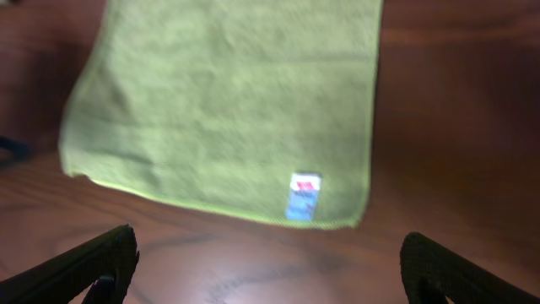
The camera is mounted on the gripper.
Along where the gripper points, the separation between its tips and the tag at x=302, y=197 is 11 centimeters.
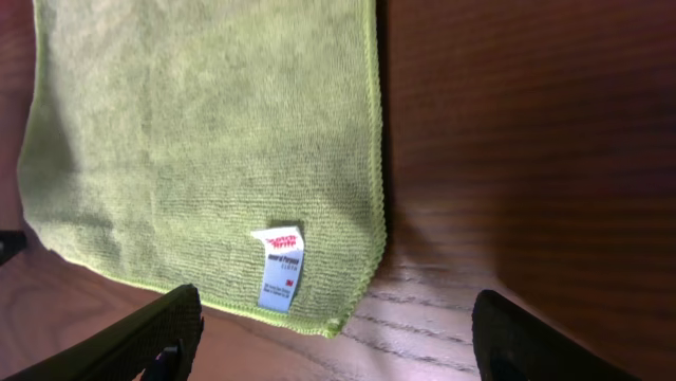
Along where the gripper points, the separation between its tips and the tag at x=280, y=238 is 5 centimeters.
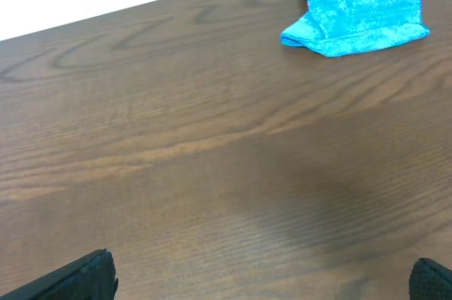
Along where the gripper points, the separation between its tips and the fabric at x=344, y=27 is 38 centimeters.
